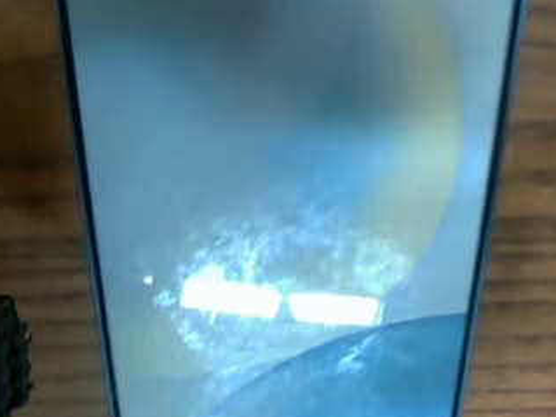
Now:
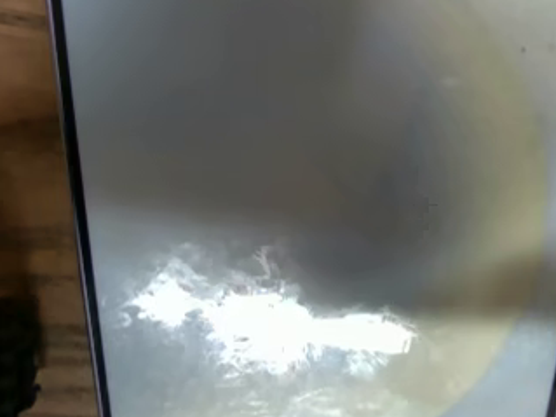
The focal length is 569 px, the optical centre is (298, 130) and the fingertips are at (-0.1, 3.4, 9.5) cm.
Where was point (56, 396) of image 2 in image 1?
[56, 303]
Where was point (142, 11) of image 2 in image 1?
out of view
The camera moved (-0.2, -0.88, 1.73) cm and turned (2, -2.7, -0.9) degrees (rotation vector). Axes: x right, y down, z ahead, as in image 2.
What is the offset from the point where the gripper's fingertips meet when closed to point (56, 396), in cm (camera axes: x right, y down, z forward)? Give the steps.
Match in image 1: (56, 303)
Lens distortion: small
Without the rotation = (56, 303) rotated by (-2, 2.7, 0.9) degrees = (82, 318)
Parallax in y = 318 - 396 = -78 px
Pixels from centre = 318 - 130 = 188 px
Depth = (focal length × move down - pixels from centre × move ahead) / parallax = (569 × (-0.88) - 188 × 1.73) / (-78) = (-500.72 - 325.24) / (-78) = -825.96 / (-78) = 10.6 cm
Right of the camera = (x - centre x) × depth / focal length = (56 - 298) × 10.6 / 569 = -4.5 cm
Down from the camera = (y - centre y) × depth / focal length = (396 - 130) × 10.6 / 569 = 5.0 cm
From the fingertips = (right, down, depth) - fingertips = (-4.5, 5.0, 10.6) - (-0.1, 3.4, 9.5) = (-4.4, 1.6, 1.1) cm
If I closed now, would that point be between the fingertips? no
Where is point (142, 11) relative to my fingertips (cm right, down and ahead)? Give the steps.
Match in image 1: out of view, so can't triangulate
Depth ≈ 7.7 cm
Right of the camera = (x - centre x) × depth / focal length = (142 - 298) × 7.7 / 569 = -2.1 cm
Down from the camera = (y - centre y) × depth / focal length = (11 - 130) × 7.7 / 569 = -1.6 cm
From the fingertips = (right, down, depth) - fingertips = (-2.1, -1.6, 7.7) - (-0.1, 3.4, 9.5) = (-2.0, -5.0, -1.8) cm
If I closed now, would that point be between the fingertips? no
